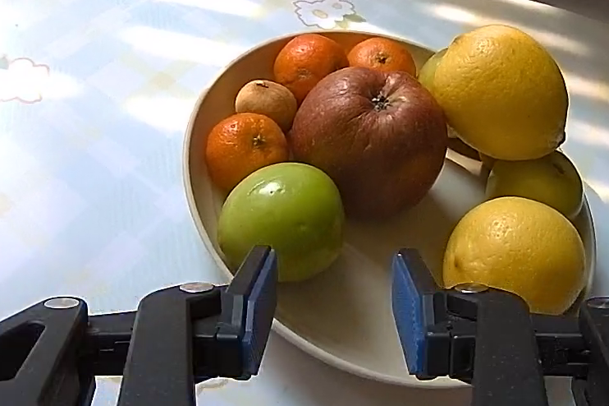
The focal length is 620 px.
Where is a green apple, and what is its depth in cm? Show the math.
Pixel: (286, 206)
Edge pixels: (218, 222), (343, 222)
Size in the image = 343 - 218 = 125 px
True size ≈ 4.6 cm
Distance from the camera = focal length · true size / size in the image = 620 · 4.6 / 125 = 22.8 cm
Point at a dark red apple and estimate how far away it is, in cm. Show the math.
Pixel: (373, 128)
Edge pixels: (320, 80), (426, 193)
Size in the image = √((426 - 320)² + (193 - 80)²) = 155 px
True size ≈ 6.5 cm
Distance from the camera = focal length · true size / size in the image = 620 · 6.5 / 155 = 26.0 cm
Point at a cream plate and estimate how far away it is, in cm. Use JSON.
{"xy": [336, 314], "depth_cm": 23.8}
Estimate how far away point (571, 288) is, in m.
0.231
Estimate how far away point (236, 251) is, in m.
0.219
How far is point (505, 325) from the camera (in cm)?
9.0
